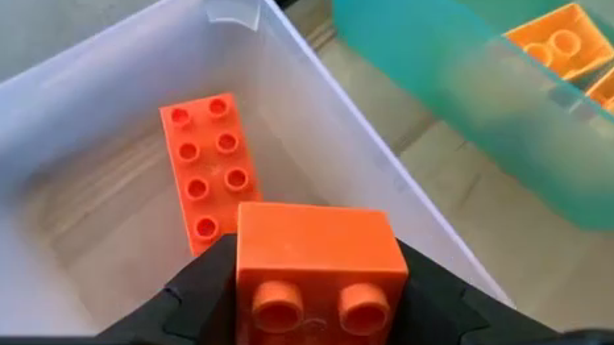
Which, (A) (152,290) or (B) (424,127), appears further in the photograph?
(B) (424,127)

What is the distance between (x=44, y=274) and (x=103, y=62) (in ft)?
0.300

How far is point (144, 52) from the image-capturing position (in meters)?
0.154

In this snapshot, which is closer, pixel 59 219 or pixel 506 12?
pixel 59 219

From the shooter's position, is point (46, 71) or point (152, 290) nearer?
point (46, 71)

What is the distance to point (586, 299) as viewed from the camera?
0.194 meters

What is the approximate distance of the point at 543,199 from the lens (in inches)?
8.11

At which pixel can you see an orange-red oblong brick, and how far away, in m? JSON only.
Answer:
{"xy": [208, 167], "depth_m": 0.168}

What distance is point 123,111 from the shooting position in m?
0.177

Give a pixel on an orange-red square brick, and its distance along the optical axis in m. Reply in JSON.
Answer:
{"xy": [312, 286], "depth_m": 0.079}

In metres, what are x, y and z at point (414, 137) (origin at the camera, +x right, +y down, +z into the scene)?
(0.050, -0.017, 0.210)

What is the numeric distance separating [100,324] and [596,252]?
218 mm

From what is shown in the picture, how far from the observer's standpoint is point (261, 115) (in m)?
0.201

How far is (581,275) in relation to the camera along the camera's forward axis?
198mm

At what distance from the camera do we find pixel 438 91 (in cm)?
19.9

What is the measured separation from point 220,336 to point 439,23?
0.461 ft

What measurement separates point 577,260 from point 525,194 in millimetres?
36

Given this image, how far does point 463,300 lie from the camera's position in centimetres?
7.3

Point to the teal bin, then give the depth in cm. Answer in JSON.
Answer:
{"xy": [461, 98], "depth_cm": 19.0}

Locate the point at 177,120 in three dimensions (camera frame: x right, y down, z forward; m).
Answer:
(-0.055, -0.022, 0.175)
